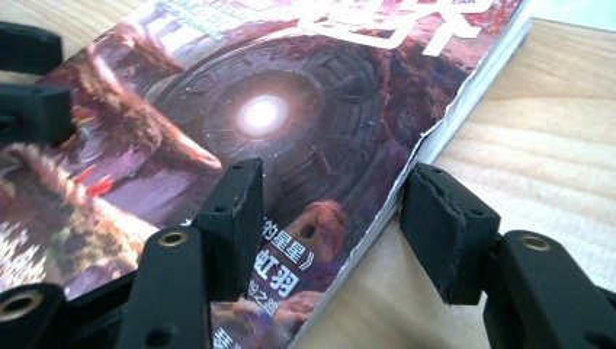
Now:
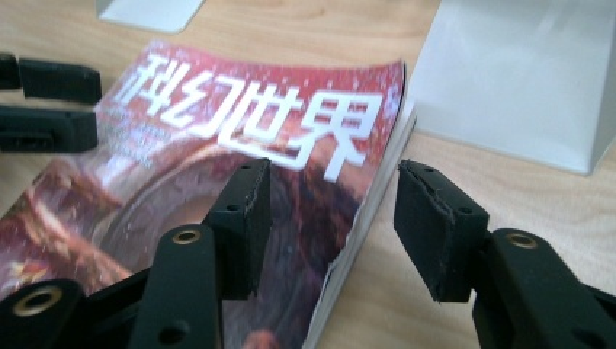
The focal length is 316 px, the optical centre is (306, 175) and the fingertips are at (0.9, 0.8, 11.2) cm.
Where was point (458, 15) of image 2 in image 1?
out of view
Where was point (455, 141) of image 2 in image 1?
[587, 27]
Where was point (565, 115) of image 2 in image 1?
out of view
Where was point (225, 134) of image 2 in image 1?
[308, 19]
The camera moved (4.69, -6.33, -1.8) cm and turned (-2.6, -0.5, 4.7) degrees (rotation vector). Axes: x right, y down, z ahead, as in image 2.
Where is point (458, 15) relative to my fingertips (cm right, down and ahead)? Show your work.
Match in image 1: out of view, so can't triangulate
Depth by eye ≈ 17.6 cm
Right of the camera = (x − centre x) × depth / focal length = (458 − 306) × 17.6 / 316 = 8.5 cm
Down from the camera = (y − centre y) × depth / focal length = (15 − 175) × 17.6 / 316 = -8.9 cm
From the fingertips = (right, down, depth) − fingertips = (8.5, -8.9, 17.6) − (0.9, 0.8, 11.2) = (7.6, -9.7, 6.4) cm
Between the fingers? no
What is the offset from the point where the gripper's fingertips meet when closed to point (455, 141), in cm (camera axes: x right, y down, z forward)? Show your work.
Match in image 1: (587, 27)
Lens distortion: small
Corrected for the turn = (587, 27) rotated by (2.6, 0.5, -4.7) degrees = (585, -16)
Parallax in y = -16 − 141 = -157 px
Pixels from centre = -16 − 175 = -191 px
Depth = (focal length × move down − pixels from centre × move ahead) / parallax = (316 × (-6.33) − (-191) × (-1.8)) / (-157) = (-2000.28 − 343.8) / (-157) = -2344.08 / (-157) = 14.9 cm
Right of the camera = (x − centre x) × depth / focal length = (455 − 306) × 14.9 / 316 = 7.0 cm
Down from the camera = (y − centre y) × depth / focal length = (141 − 175) × 14.9 / 316 = -1.6 cm
From the fingertips = (right, down, depth) − fingertips = (7.0, -1.6, 14.9) − (0.9, 0.8, 11.2) = (6.1, -2.4, 3.7) cm
Between the fingers? no
